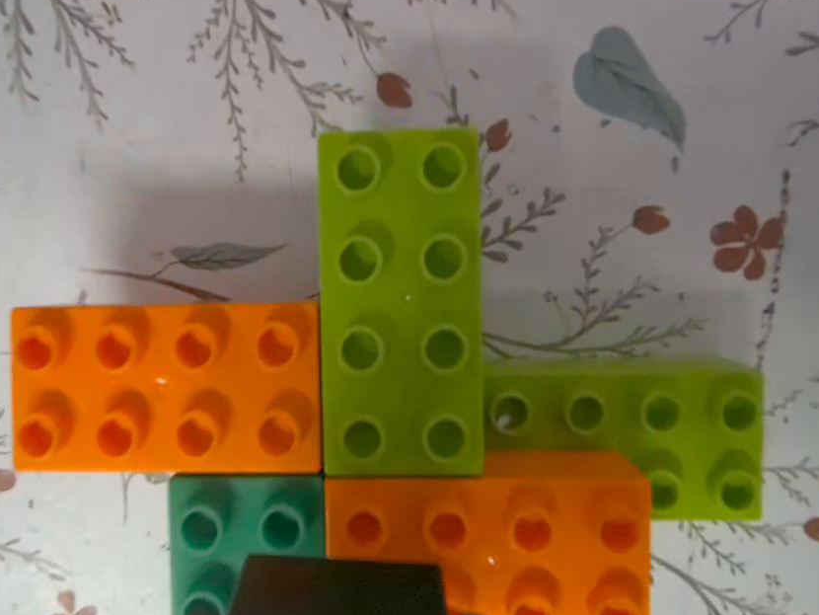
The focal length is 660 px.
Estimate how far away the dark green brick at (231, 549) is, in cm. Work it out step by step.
Physical size ≈ 3.0 cm
Opposite edges: (170, 551), (323, 548)
Apparent size = √((323 - 170)² + (551 - 548)²) = 153 px
Depth = focal length · physical size / apparent size = 660 · 3.0 / 153 = 12.9 cm
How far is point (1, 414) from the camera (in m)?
0.18
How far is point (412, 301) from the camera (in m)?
0.13
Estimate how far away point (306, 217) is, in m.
0.17
